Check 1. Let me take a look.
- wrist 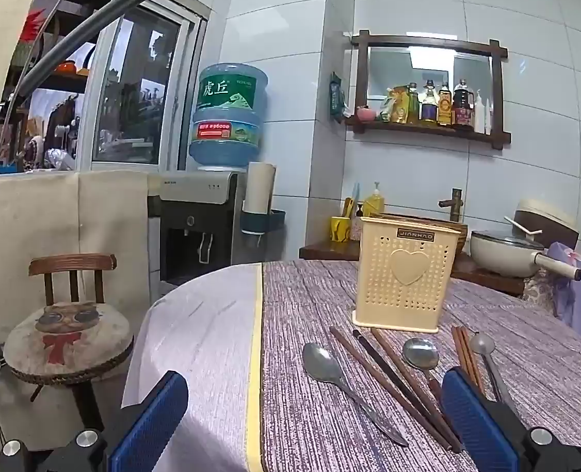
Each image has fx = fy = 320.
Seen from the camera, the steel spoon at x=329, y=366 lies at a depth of 0.294 m.
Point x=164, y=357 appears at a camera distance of 0.308 m.
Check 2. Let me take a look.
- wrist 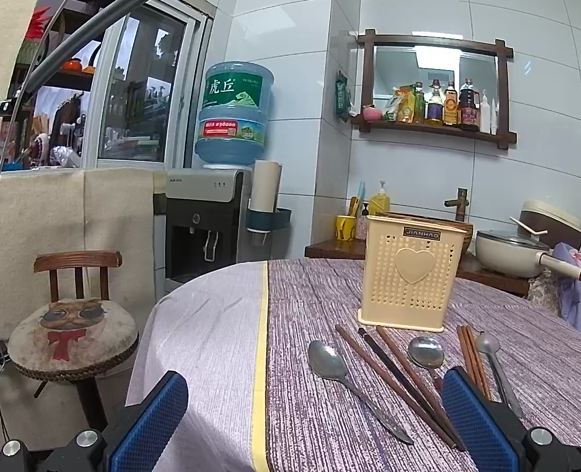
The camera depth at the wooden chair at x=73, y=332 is 0.520 m.
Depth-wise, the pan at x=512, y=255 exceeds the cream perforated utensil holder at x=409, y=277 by 0.399 m.
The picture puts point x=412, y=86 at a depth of 1.254 m.
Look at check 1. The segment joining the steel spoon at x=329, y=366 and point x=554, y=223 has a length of 1.152 m.
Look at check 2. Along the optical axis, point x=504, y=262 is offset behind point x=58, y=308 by 0.219 m.
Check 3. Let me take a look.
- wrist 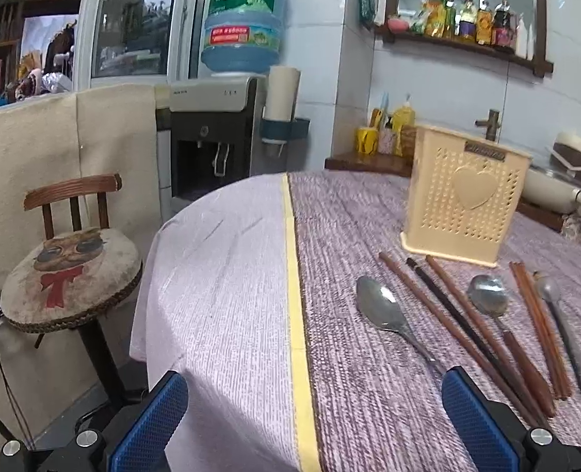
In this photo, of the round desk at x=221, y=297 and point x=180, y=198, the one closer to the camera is the round desk at x=221, y=297.
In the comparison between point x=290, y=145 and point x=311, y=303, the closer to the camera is point x=311, y=303.
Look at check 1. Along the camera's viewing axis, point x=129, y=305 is 1.012 m out.
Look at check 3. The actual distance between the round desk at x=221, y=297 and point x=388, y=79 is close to 1.312 m.
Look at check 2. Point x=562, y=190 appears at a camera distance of 1.047 m.
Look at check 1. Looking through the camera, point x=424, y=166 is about 1.339 m away.
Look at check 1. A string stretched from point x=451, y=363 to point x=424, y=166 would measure 1.195 m.
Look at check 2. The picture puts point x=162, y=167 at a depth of 1.141 m.
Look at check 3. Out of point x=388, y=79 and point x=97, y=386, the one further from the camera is point x=388, y=79.
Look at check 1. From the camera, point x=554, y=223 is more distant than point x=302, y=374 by 0.598 m.
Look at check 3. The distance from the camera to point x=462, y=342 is 0.212 m.
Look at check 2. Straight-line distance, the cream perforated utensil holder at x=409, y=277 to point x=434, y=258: 0.045 m.
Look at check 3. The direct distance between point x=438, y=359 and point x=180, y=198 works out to 1.013 m.
